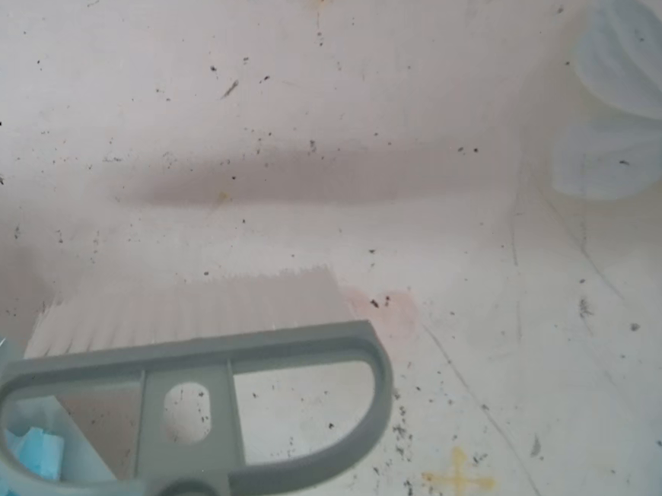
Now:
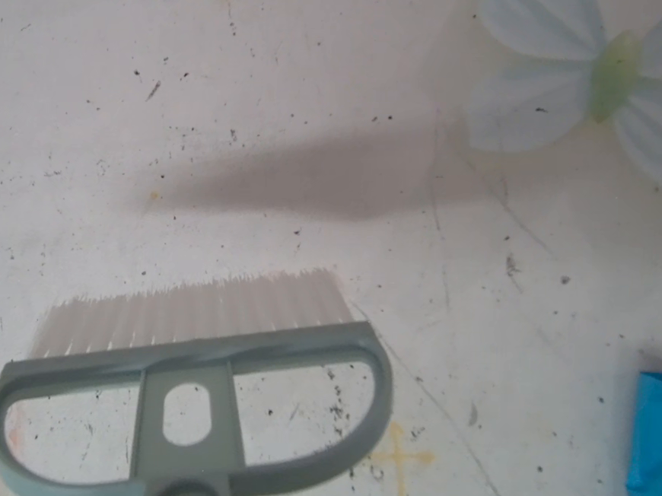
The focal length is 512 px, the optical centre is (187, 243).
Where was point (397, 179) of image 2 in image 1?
[478, 211]
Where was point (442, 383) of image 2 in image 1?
[507, 413]
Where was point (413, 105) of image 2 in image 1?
[500, 141]
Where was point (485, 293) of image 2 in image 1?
[556, 331]
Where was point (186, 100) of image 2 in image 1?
[264, 104]
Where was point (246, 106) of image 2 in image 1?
[329, 118]
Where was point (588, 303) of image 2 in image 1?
[655, 351]
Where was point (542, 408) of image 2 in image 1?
[603, 446]
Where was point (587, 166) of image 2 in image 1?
out of view
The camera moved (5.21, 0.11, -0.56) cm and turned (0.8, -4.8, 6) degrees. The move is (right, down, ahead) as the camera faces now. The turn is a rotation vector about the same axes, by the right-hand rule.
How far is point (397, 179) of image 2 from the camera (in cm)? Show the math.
Match in image 1: (478, 211)
Lens distortion: small
Corrected for the turn = (478, 211) rotated by (-0.8, 4.8, -6) degrees = (532, 183)
Shift in x = 532 - 397 = 135 px
Pixels from centre = 532 - 187 = 345 px
Depth = (focal length * move right - pixels from centre * move ahead) / shift = (512 * 5.21 - 345 * (-0.56)) / 135 = (2667.52 - (-193.2)) / 135 = 2860.72 / 135 = 21.2 cm
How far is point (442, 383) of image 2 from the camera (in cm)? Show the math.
Match in image 1: (507, 413)
Lens distortion: small, but non-square pixels can throw off triangulation
Depth ≈ 19.6 cm
